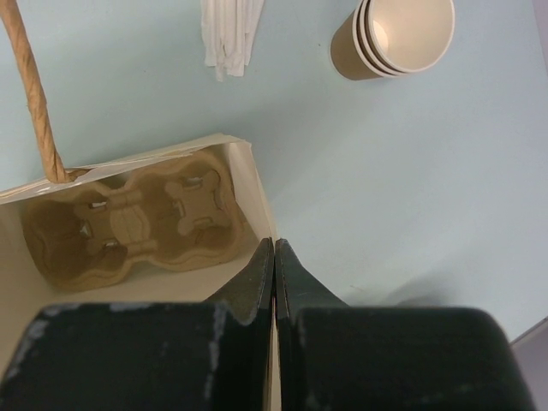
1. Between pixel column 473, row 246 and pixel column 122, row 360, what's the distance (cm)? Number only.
56.1
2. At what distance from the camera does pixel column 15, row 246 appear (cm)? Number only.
31.5
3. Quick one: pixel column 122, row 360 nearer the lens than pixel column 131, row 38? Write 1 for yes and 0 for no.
1
